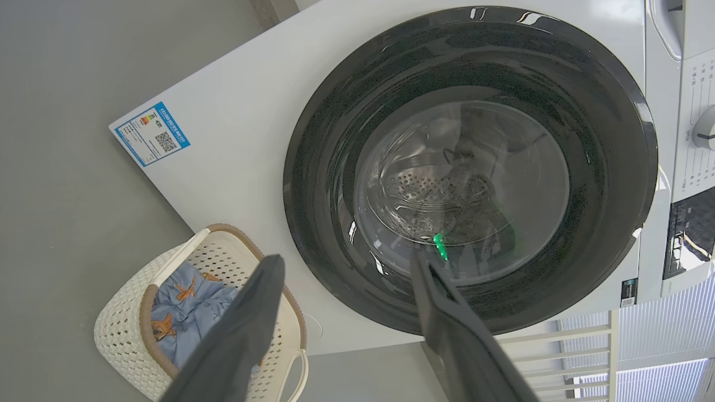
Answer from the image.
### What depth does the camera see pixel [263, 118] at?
The depth is 420mm.

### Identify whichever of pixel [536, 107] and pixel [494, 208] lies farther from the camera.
Pixel [494, 208] is more distant.

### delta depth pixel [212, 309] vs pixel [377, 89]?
Pixel [212, 309] sits 122mm further back.

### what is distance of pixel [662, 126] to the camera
362mm.

